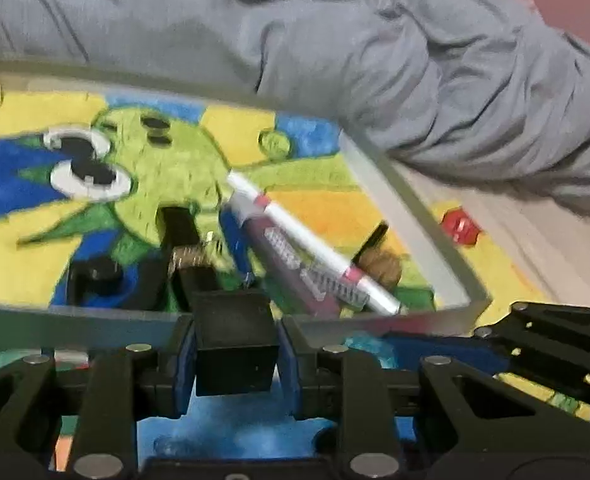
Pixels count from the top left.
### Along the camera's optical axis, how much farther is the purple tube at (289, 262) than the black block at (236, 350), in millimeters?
Around 142 mm

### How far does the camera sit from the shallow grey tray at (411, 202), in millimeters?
Around 373 mm

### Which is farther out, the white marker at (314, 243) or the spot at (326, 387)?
The white marker at (314, 243)

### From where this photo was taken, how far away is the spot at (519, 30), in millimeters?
Around 498 mm

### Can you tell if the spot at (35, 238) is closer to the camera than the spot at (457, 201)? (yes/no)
Yes

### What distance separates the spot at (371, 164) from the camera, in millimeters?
Around 416 mm

